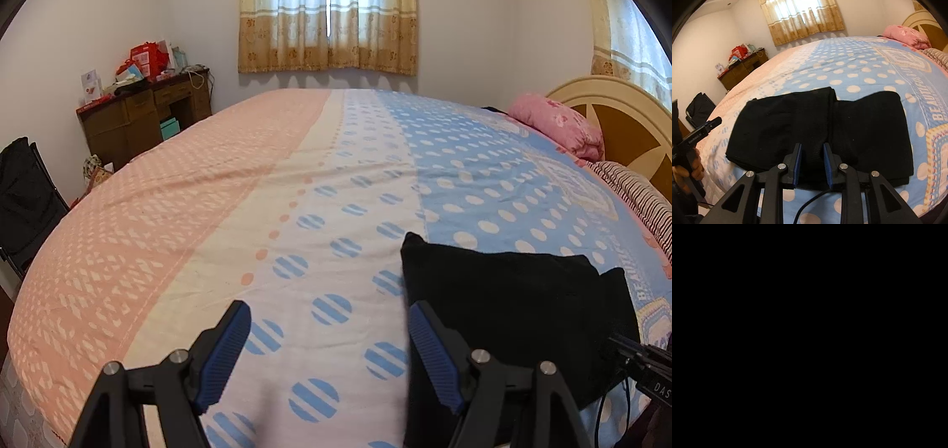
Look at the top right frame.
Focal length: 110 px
How far off is the point at (759, 55) from whoever took this picture? Answer in cm. Answer in a sentence. -> The point at (759, 55) sits 188 cm from the camera.
The point at (831, 208) is how far from the camera? Answer in cm. Answer in a sentence. -> The distance between the lens and the point at (831, 208) is 11 cm.
How far from the pants at pixel (818, 130) is the point at (759, 55)? Answer in cm. Answer in a sentence. -> From the point at (759, 55) to the pants at pixel (818, 130) it is 255 cm.
Distance from the point at (742, 107) to the point at (848, 169)? Answer in cm. Answer in a sentence. -> The point at (848, 169) and the point at (742, 107) are 39 cm apart.
Based on this photo, what's the distance between the point at (827, 152) and the point at (744, 101)? Answer in cm. Answer in a sentence. -> The direct distance between the point at (827, 152) and the point at (744, 101) works out to 40 cm.
Which one is more distant from the lens: the point at (794, 42) or the pants at pixel (818, 130)? Answer in a sentence. -> Between the point at (794, 42) and the pants at pixel (818, 130), the one lying at greater depth is the point at (794, 42).
Work out how far the point at (744, 101) is from the camera's viewpoint. Answer in cm. Answer in a sentence. -> Measured from the camera, the point at (744, 101) is 36 cm away.
